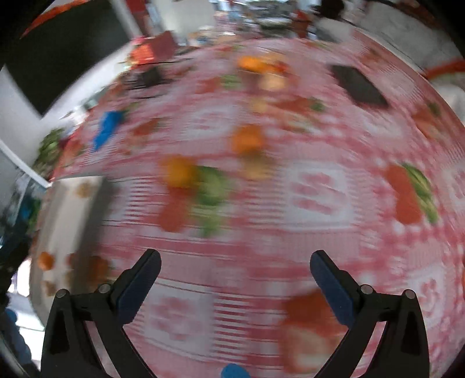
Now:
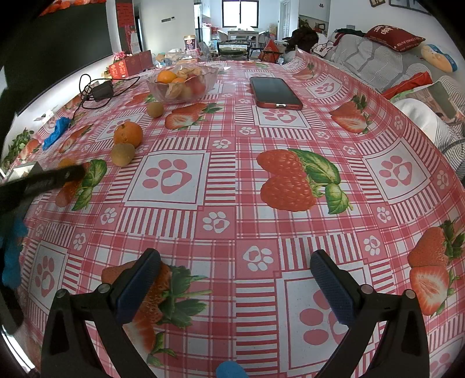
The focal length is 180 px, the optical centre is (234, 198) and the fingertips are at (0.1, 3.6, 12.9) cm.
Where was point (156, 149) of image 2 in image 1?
[288, 158]
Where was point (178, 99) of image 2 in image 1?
[273, 90]
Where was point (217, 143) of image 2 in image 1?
[345, 153]
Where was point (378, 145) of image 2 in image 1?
[449, 156]
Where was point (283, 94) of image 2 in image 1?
[369, 90]
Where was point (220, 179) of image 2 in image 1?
[365, 198]
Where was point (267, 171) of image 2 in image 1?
[393, 188]
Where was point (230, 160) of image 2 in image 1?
[364, 174]
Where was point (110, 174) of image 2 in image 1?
[239, 189]
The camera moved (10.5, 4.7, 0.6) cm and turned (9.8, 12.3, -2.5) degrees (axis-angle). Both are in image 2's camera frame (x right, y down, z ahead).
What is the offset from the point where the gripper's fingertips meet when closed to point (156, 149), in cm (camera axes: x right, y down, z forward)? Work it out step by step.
Same point in image 1: (288, 158)
Lens distortion: too large to triangulate
Estimated depth ~ 18.3 cm
Right of the camera ~ -8.8 cm
Down from the camera ~ -5.5 cm
Offset = (right, down, depth) - fingertips = (-8.8, -5.5, 18.3) - (0.1, 3.6, 12.9) = (-8.9, -9.1, 5.4) cm
Would closing now pinch that exact spot? no
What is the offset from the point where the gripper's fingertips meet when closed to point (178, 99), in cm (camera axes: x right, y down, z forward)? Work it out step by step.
Same point in image 1: (273, 90)
Lens distortion: too large to triangulate
Estimated depth ~ 24.5 cm
Right of the camera ~ -8.9 cm
Down from the camera ~ -15.9 cm
Offset = (right, down, depth) - fingertips = (-8.9, -15.9, 24.5) - (0.1, 3.6, 12.9) = (-9.0, -19.5, 11.6) cm
Would closing now pinch that exact spot? no
